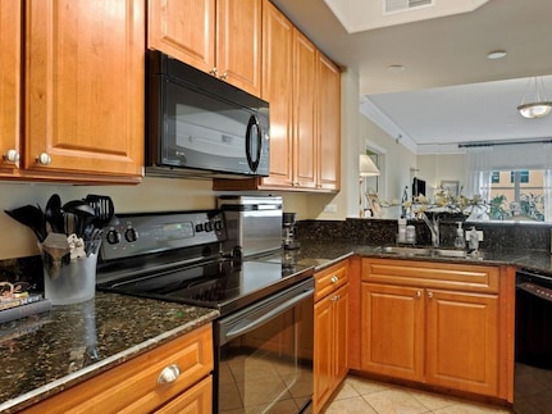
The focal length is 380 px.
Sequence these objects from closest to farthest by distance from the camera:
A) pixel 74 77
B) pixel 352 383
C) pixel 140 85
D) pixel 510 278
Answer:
1. pixel 74 77
2. pixel 140 85
3. pixel 510 278
4. pixel 352 383

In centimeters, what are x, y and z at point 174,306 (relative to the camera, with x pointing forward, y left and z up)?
(125, 31, -32)

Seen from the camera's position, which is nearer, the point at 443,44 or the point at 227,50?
the point at 227,50

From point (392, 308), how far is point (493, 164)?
7627 millimetres

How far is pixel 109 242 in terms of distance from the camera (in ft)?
5.19

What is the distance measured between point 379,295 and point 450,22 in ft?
5.63

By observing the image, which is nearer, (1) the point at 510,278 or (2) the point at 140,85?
(2) the point at 140,85

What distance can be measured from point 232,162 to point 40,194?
28.1 inches

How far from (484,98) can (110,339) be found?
5654mm

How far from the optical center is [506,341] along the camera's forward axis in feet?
6.82

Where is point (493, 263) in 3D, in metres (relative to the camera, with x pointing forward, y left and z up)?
(2.08, -1.27, -0.33)

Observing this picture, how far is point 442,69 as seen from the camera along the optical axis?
288 centimetres

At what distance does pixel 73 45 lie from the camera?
44.7 inches

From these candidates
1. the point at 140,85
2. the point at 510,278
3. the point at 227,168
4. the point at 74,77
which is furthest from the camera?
the point at 510,278

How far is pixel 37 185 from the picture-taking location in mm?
1430

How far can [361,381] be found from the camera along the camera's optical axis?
257cm

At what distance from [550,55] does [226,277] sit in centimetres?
266

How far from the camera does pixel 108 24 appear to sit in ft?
4.03

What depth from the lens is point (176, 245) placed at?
1888 mm

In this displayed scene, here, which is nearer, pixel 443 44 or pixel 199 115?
pixel 199 115

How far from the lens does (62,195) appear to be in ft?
4.87

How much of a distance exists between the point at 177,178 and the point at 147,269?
496 mm

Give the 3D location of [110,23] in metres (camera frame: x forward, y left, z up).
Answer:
(1.24, 0.50, 0.57)
